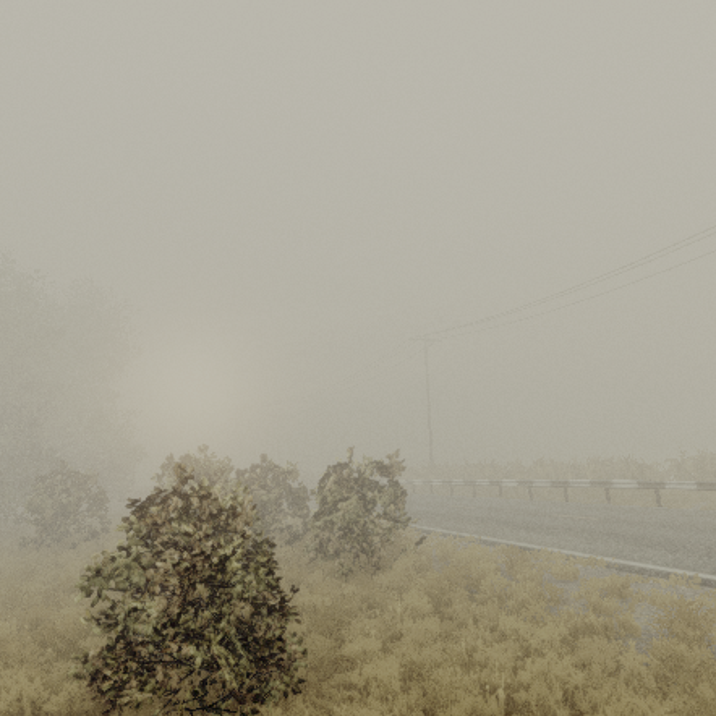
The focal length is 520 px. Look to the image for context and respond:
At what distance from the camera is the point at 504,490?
1173 inches

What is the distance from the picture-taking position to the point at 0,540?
23966mm

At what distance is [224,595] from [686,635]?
5.82m

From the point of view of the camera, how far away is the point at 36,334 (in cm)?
2897

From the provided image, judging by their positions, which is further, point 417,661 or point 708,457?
point 708,457

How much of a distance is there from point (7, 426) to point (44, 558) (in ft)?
43.3

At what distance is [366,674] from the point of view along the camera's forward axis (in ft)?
19.3

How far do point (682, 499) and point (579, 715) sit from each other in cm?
1698

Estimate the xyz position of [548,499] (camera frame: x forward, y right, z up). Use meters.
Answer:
(23.58, 8.25, -6.43)

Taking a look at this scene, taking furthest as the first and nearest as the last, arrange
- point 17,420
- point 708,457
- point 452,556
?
point 17,420 → point 708,457 → point 452,556

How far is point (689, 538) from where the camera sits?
41.1ft

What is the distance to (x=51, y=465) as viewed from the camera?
30995 mm

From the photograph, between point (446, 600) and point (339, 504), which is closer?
point (446, 600)

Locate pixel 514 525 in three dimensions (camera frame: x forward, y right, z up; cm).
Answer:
(1645, 477, -534)

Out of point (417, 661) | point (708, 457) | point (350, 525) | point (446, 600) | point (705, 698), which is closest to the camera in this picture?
point (705, 698)

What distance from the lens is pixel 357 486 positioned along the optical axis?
1279cm

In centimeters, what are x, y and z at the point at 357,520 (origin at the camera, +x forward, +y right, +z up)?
(1271, -8, -413)

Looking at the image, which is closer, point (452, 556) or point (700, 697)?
point (700, 697)

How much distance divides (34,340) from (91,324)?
889 cm

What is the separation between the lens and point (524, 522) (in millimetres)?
16795

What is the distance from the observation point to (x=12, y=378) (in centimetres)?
2980

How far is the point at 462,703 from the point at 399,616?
3731 mm
